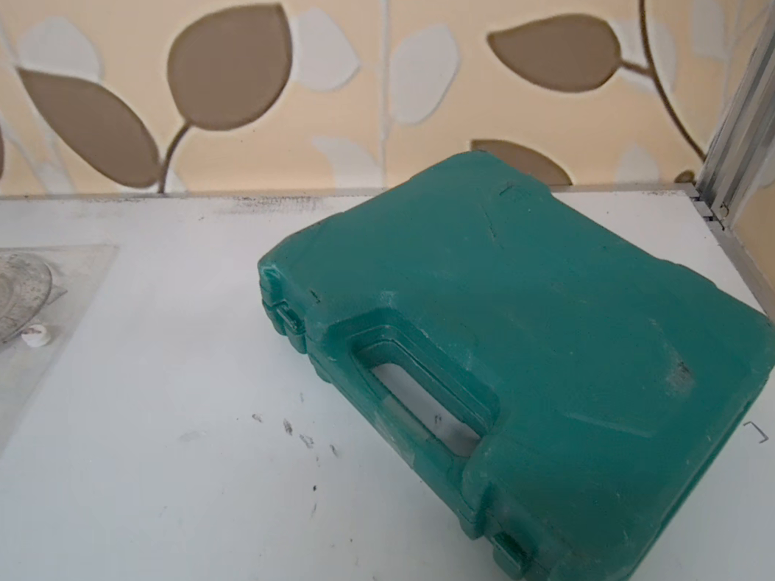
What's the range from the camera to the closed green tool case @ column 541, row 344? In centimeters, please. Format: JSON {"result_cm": 24.8}
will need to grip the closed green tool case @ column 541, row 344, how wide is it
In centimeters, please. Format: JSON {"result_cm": 23.8}
